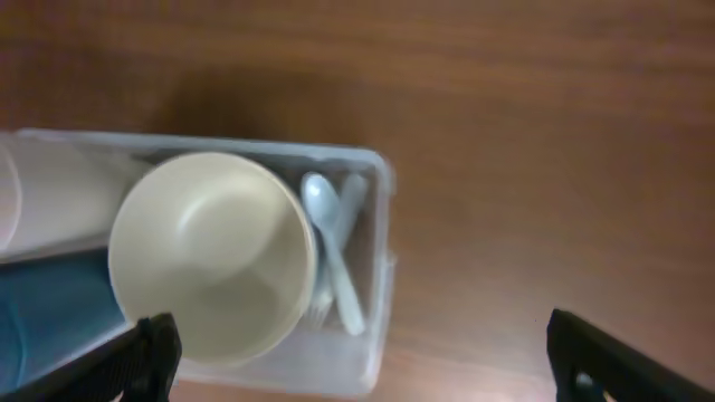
I need the distance from the fingertips to the white spoon located at [330, 240]. Answer in cm. A rough figure will do. Don't use digits.
=> Twenty-seven centimetres
